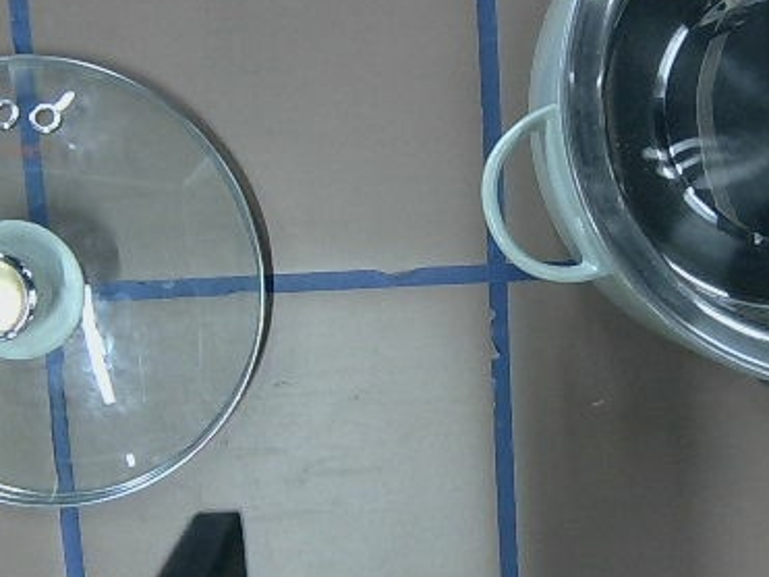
The fingertips would draw even with the lid located at (x=40, y=252) after a forward move of 12.1 inches.
The lid located at (x=40, y=252) lies to the gripper's left.
